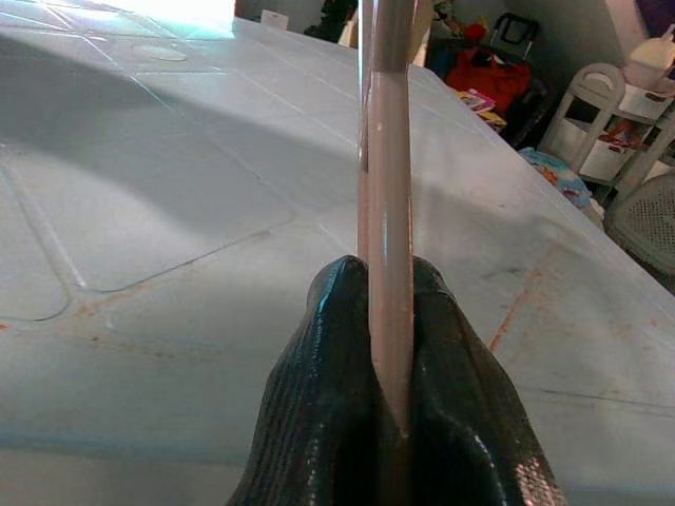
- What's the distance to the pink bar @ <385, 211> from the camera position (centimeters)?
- 7.5cm
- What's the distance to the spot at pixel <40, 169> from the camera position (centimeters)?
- 18.4cm
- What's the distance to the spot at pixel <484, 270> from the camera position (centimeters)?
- 22.4cm
